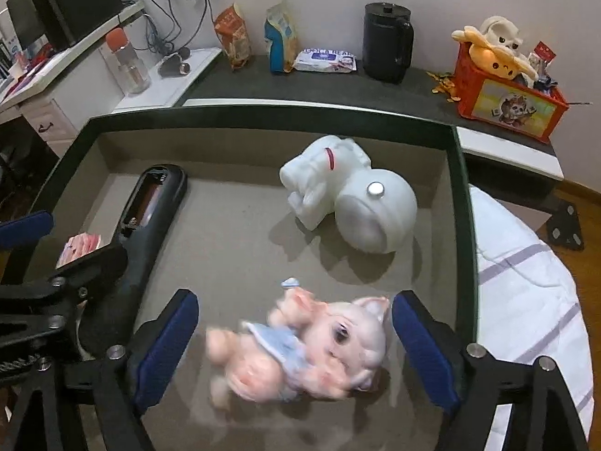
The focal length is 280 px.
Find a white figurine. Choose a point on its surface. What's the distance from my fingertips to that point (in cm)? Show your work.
Where the fingertips would meet: at (295, 297), depth ~ 12.9 cm
White figurine: at (333, 176), depth ~ 13.3 cm
Forward = object depth - fingertip depth = 13.3 - 12.9 = 0.4 cm
Right of the fingertips ~ 1.8 cm
Down from the fingertips ~ -5.7 cm
Total distance = sqrt(forward**2 + right**2 + down**2) = sqrt(0.4**2 + 1.8**2 + (-5.7)**2) = 6.0 cm
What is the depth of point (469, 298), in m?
0.092
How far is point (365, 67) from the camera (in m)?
0.757
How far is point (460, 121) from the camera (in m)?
0.636
